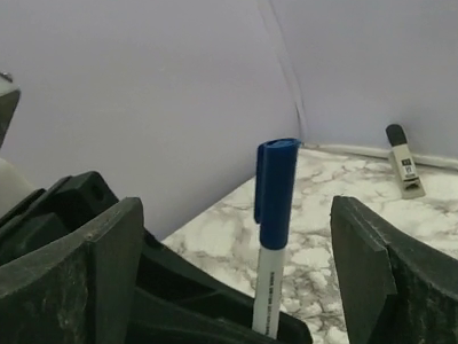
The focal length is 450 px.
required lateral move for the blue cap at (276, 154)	right
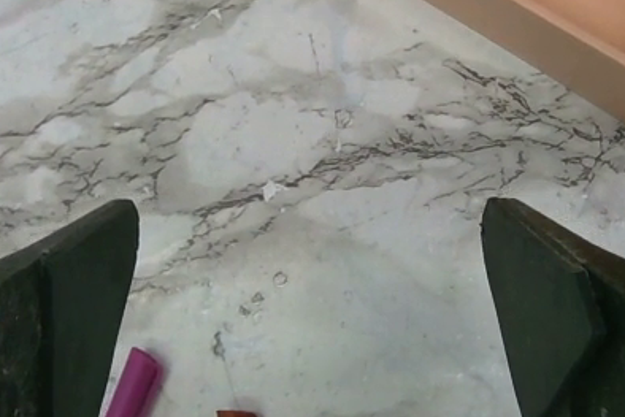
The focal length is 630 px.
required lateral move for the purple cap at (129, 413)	left
